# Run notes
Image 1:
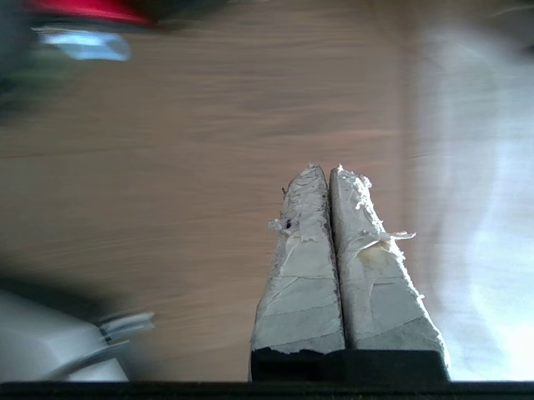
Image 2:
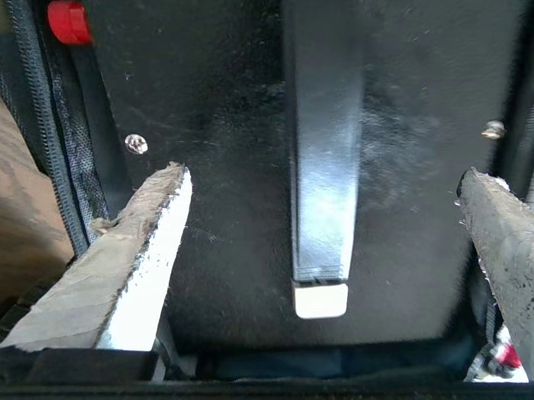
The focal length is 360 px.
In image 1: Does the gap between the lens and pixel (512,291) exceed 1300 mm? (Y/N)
N
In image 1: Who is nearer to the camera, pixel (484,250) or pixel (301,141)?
Pixel (301,141)
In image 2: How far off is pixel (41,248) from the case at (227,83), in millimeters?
About 308 mm
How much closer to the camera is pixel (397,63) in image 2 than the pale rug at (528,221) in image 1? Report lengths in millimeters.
723 mm
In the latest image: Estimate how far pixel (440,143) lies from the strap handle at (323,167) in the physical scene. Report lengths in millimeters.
About 58 mm
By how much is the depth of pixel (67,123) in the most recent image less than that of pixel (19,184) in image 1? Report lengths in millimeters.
403 mm
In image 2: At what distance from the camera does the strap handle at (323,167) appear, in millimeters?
About 136 mm
